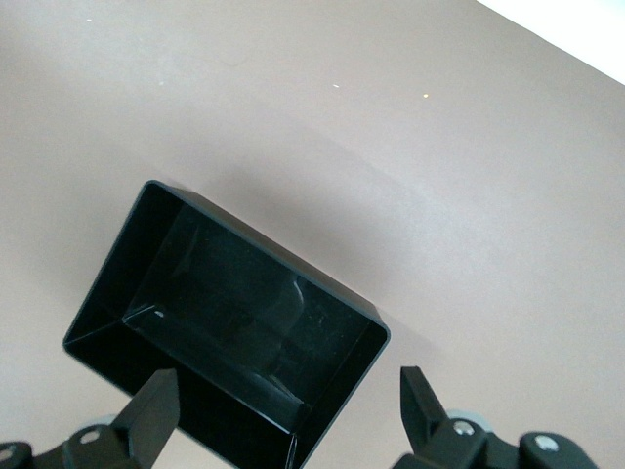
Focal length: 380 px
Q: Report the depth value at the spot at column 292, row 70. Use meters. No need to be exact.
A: I'd say 0.50 meters.
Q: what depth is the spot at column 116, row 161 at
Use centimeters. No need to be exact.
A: 54 centimeters from the camera.
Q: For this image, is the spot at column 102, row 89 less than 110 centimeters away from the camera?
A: yes
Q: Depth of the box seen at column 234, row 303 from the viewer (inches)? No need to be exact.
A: 21 inches or so.
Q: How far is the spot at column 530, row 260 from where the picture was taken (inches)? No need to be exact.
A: 19 inches or so.
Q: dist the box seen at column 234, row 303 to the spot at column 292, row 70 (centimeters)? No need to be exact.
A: Roughly 32 centimeters in a straight line.
